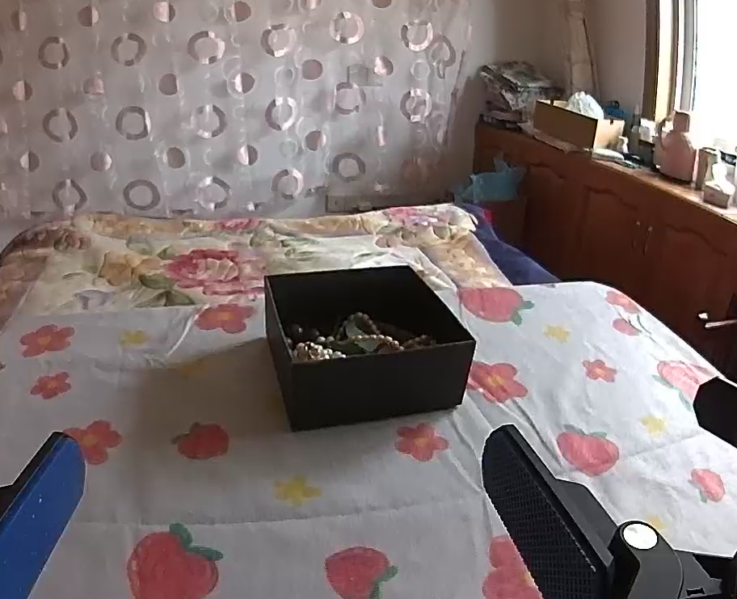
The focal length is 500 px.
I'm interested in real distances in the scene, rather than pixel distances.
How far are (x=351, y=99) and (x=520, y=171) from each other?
79.4cm

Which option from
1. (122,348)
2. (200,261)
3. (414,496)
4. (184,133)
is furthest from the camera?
(184,133)

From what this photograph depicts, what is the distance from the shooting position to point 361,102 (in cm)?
208.3

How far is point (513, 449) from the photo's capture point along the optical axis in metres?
0.102

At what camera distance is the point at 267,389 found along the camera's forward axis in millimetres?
356

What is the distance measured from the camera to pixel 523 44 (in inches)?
86.56

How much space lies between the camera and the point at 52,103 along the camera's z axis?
164.0 cm

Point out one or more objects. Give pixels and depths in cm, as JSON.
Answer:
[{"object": "black open box", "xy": [379, 383], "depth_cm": 31.9}, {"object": "wooden cabinet", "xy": [674, 229], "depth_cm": 132.3}, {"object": "strawberry-print bedspread", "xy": [286, 520], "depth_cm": 25.3}]

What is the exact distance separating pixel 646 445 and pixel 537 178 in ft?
5.894

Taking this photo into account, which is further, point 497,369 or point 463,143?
point 463,143

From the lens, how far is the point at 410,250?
1.352m

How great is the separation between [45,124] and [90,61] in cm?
33.6

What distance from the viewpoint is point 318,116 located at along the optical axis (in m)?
2.067

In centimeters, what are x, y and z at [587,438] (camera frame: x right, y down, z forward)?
(16.3, 9.9, 32.9)

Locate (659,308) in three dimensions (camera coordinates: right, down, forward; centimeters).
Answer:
(94.6, 3.0, 140.5)

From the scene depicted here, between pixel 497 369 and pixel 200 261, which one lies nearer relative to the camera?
pixel 497 369

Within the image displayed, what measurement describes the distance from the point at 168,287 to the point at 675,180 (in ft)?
5.486

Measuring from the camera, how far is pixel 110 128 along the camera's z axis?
1784 millimetres
